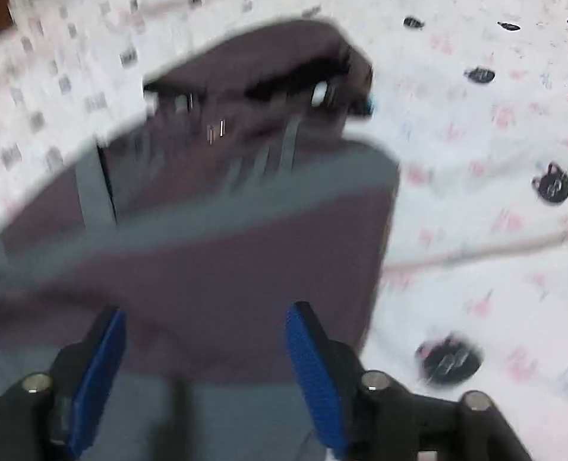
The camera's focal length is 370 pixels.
the surface at <325, 421> → the surface at <233, 322> length:
9.3 centimeters
estimated 3D distance, the surface at <477, 247> to the surface at <504, 83>:
16.0 centimeters
the surface at <475, 310> range from camera:
15.5 centimeters
the surface at <477, 247> distance from viewpoint:
17.4 centimeters
closer to camera (the surface at <325, 421> vs the surface at <233, 322>):
the surface at <325, 421>
farther target (the surface at <504, 83>, the surface at <15, 21>):
the surface at <15, 21>
